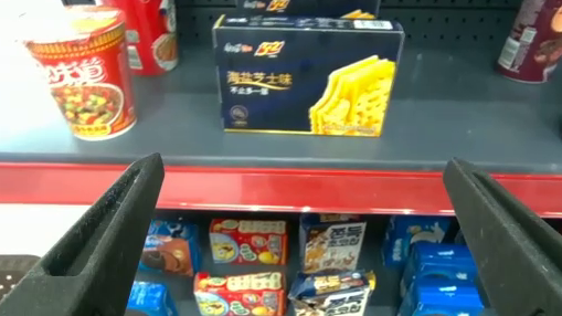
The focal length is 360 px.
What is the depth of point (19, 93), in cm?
40.0
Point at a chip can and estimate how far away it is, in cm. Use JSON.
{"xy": [555, 6], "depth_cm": 36.6}
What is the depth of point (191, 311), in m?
0.61
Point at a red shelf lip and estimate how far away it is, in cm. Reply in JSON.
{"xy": [200, 188], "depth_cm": 30.3}
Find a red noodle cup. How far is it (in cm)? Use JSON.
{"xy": [80, 52], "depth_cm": 27.3}
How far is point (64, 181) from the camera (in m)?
0.31
